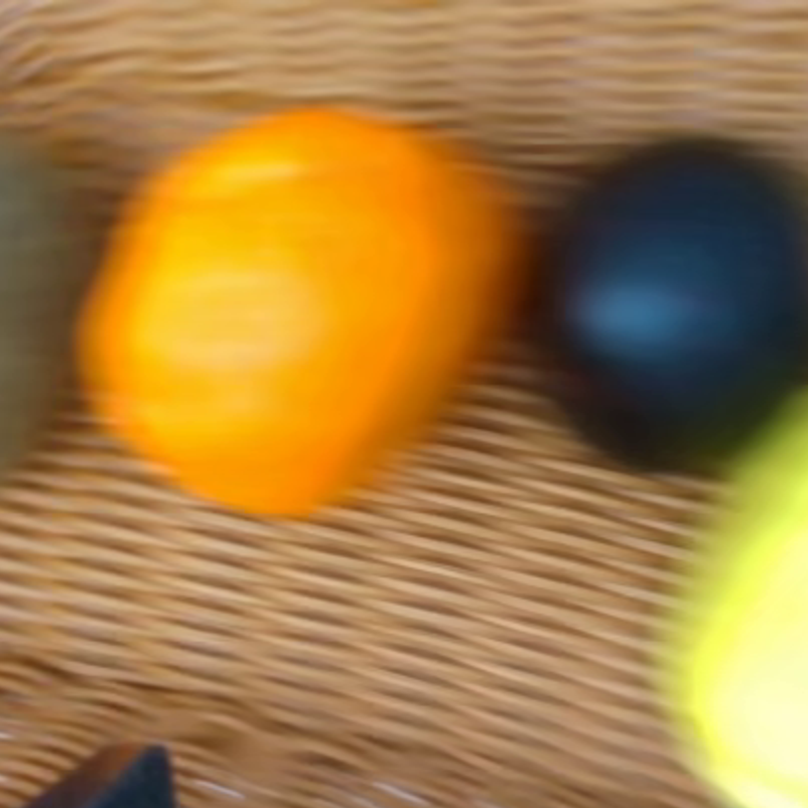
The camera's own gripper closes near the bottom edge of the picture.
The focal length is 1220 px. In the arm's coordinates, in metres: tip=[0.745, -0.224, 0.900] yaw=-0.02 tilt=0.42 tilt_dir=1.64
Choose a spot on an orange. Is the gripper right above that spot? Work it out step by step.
Orange: pixel (305, 281)
Where the gripper would land: (583, 630)
Gap right in the picture ≈ -0.049 m
Gap up in the picture ≈ 0.067 m
Picture right, in the arm's axes = (cos(yaw), sin(yaw)) = (cos(-0.02), sin(-0.02)) = (1.000, -0.020)
Picture up, in the arm's axes = (-sin(yaw), cos(yaw)) = (0.020, 1.000)
Move = gap right × picture right + gap up × picture up = -0.049 × (1.000, -0.020) + 0.067 × (0.020, 1.000) = (-0.048, 0.068) m
Target = tip + move = (0.745, -0.224) + (-0.048, 0.068) = (0.697, -0.156) m
Length of the move = √((-0.048)² + 0.068²) = 0.083 m
Lined up (within 0.02 m)? 0.083 ≥ 0.02, so no
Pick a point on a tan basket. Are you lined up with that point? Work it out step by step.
Tan basket: pixel (393, 686)
Where the gripper would land: (583, 630)
Gap right in the picture ≈ -0.044 m
Gap up in the picture ≈ -0.013 m
Picture right, in the arm's axes = (cos(yaw), sin(yaw)) = (cos(-0.02), sin(-0.02)) = (1.000, -0.020)
Picture up, in the arm's axes = (-sin(yaw), cos(yaw)) = (0.020, 1.000)
Move = gap right × picture right + gap up × picture up = -0.044 × (1.000, -0.020) + (-0.013) × (0.020, 1.000) = (-0.044, -0.012) m
Target = tip + move = (0.745, -0.224) + (-0.044, -0.012) = (0.701, -0.236) m
Length of the move = √((-0.044)² + (-0.012)²) = 0.046 m
Lined up (within 0.02 m)? 0.046 ≥ 0.02, so no
